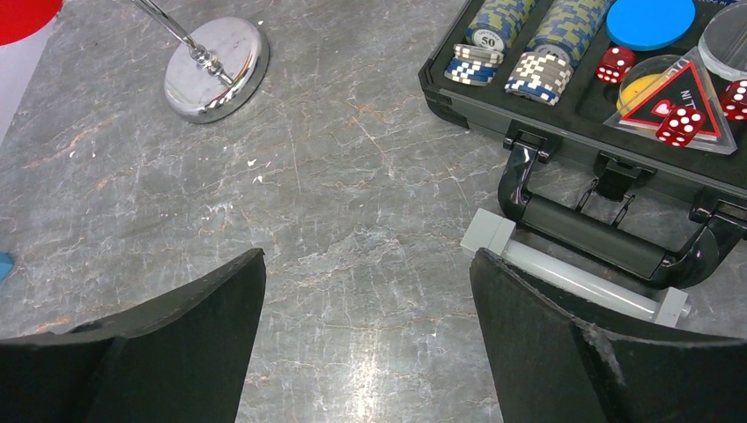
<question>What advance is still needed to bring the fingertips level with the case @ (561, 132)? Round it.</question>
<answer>Around 12 centimeters</answer>
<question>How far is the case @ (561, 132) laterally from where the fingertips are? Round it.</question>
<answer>13 centimeters right</answer>
